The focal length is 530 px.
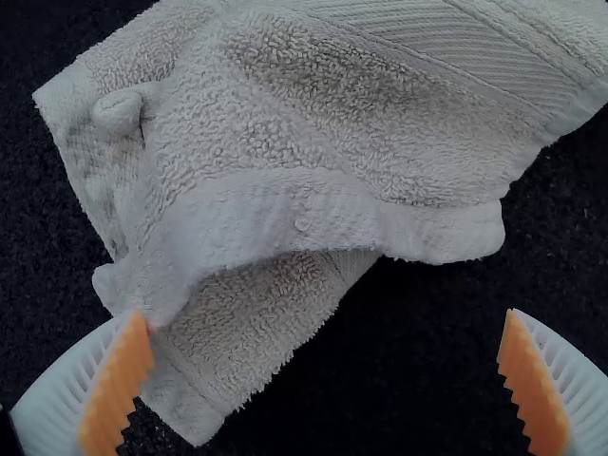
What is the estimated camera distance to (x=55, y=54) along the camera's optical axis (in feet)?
0.545

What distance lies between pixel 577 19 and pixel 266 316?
0.397 feet

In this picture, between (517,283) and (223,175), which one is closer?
(223,175)

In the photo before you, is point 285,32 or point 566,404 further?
point 285,32

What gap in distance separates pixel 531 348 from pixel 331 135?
0.234 feet

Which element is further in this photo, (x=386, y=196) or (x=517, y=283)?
(x=517, y=283)

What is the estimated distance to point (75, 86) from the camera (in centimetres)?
12.8

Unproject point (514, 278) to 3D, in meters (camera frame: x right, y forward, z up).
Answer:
(0.067, 0.181, -0.015)

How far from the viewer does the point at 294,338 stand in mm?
145

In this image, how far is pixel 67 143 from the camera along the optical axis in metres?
0.132

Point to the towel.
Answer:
(285,132)

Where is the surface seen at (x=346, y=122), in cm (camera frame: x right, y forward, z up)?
(0.4, 13.3, 3.0)

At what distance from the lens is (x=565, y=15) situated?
0.118m

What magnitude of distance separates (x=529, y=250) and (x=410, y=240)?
6.4cm

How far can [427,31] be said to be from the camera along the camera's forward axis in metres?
0.120

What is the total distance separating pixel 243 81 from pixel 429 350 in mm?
109

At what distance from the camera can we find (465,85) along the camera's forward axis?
0.132m

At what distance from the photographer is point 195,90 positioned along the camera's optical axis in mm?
111
